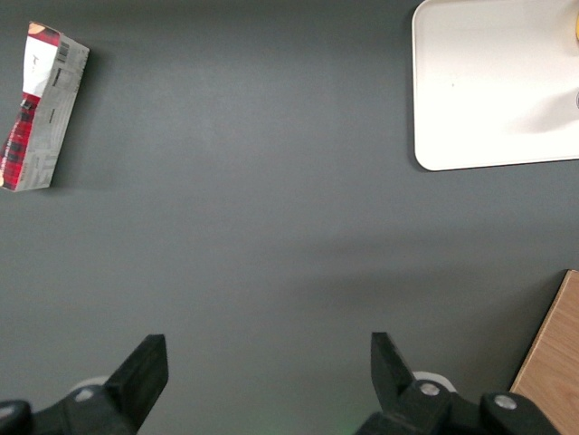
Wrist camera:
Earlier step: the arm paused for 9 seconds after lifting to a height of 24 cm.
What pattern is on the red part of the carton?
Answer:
plaid
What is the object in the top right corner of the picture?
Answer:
a white tray
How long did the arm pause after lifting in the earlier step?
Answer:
The arm paused for 9 seconds.
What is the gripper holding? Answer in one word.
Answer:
nothing
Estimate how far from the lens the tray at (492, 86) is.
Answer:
57.1 cm
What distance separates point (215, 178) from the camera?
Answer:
59.3 cm
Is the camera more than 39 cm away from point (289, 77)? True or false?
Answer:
true
